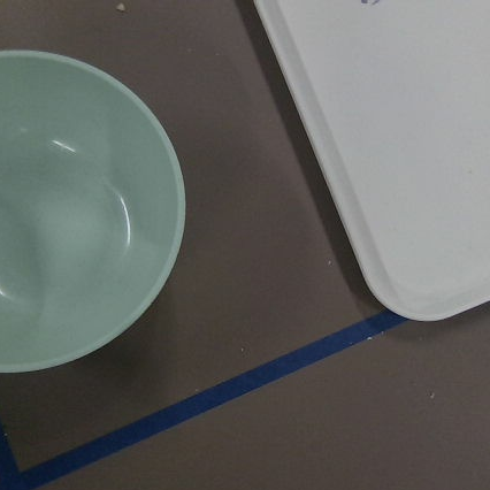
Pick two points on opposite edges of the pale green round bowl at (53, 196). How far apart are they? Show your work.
Actual size ~ 12.9 cm
Opposite edges: (52, 54), (52, 365)
Size in the image = 365 - 54 = 311 px
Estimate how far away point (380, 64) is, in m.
0.301
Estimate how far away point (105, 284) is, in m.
0.253
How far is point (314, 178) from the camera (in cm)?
28.9
